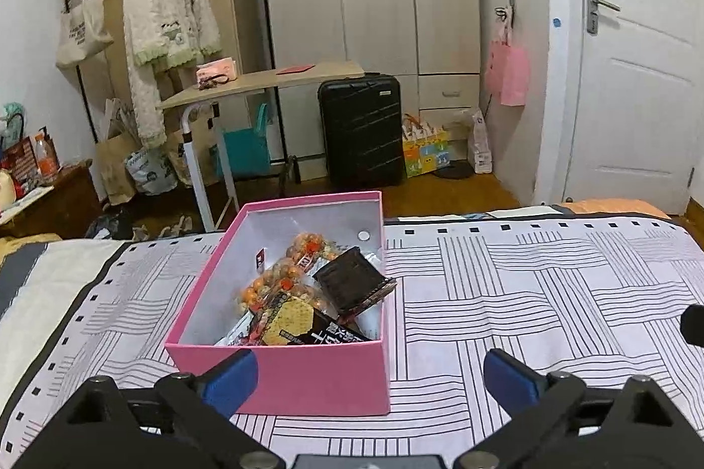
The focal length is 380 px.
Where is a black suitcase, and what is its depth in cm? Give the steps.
Position in the image: (360, 131)
Edges: (323, 135), (402, 127)
Span in the image = √((402 - 323)² + (135 - 127)²) = 79 px
Actual span ≈ 35.7 cm
Depth = focal length · actual span / span in the image = 380 · 35.7 / 79 = 171.7 cm
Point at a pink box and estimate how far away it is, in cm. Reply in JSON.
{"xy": [312, 382], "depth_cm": 31.5}
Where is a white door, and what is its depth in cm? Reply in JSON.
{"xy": [639, 96], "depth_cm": 113.9}
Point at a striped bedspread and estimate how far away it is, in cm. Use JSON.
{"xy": [538, 307], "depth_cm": 44.3}
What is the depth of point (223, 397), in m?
0.108
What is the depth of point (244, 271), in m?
0.514
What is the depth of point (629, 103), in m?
1.167
